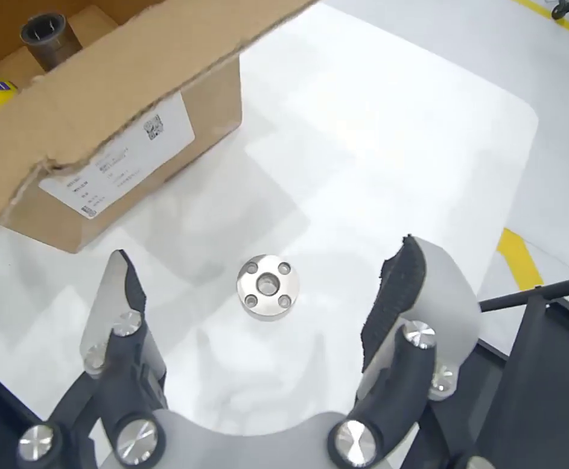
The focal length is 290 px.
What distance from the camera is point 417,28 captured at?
4.482ft

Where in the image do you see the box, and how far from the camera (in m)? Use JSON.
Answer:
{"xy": [214, 107], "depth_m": 0.268}

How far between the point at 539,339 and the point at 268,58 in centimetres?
63.5

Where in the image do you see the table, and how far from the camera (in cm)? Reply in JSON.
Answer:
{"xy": [396, 137], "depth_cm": 34.5}

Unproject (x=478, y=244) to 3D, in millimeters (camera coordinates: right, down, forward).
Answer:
(199, 11, 311)

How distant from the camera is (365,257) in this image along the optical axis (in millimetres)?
295

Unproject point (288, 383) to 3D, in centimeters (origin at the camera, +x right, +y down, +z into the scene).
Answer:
(0.1, 13.3, 25.0)

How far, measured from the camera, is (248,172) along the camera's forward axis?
0.314m

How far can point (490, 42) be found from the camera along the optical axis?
138.6 cm

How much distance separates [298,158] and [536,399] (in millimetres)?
564

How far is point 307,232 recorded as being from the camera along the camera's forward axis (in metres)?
0.298

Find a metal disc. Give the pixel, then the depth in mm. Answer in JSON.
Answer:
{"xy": [269, 287], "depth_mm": 264}

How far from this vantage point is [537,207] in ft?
3.595

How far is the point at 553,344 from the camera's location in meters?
0.509

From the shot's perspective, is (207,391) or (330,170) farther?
(330,170)

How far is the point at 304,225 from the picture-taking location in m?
0.300

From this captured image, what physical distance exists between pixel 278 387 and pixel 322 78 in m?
0.352

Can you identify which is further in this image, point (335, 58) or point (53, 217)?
point (335, 58)

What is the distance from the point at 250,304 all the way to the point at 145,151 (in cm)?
15.9

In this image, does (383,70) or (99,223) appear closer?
(99,223)
